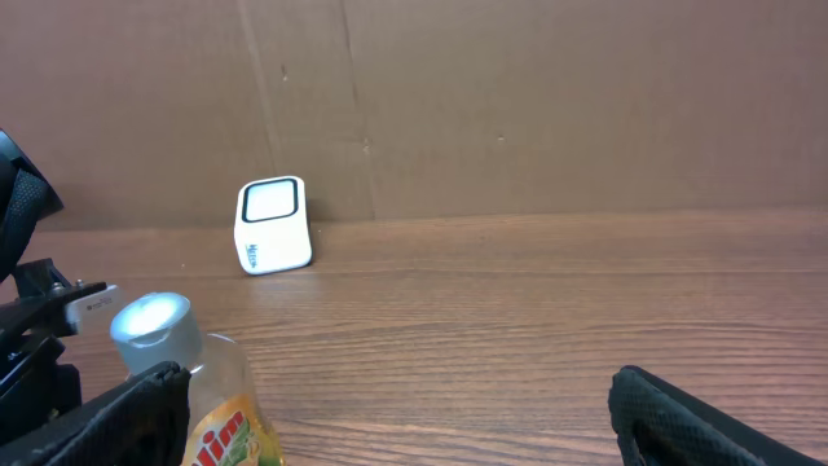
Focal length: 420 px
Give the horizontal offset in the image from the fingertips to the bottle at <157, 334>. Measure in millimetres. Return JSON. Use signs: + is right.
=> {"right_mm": -105}
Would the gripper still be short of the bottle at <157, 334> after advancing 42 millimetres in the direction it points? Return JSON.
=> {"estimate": true}
